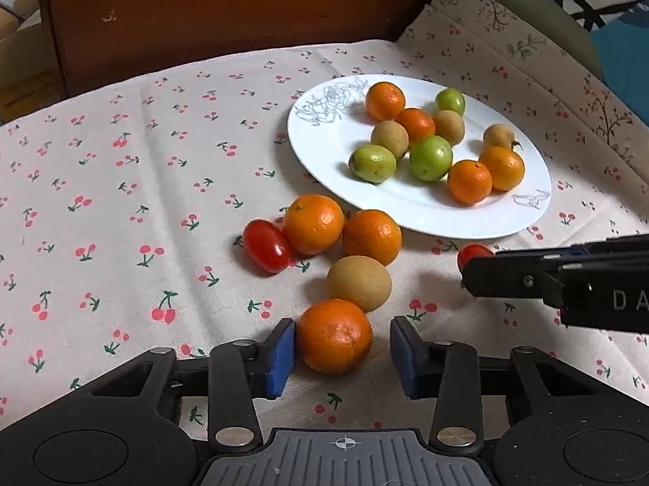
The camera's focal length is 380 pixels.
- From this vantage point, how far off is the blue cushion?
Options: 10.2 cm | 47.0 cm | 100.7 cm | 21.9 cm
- 21.9 cm
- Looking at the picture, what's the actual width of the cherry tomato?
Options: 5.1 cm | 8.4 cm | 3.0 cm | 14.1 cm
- 3.0 cm
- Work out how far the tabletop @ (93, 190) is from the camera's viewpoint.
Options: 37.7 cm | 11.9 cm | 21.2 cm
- 21.2 cm
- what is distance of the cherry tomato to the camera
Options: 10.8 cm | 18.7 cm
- 18.7 cm
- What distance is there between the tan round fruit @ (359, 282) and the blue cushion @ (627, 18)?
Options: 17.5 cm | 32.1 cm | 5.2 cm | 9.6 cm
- 32.1 cm
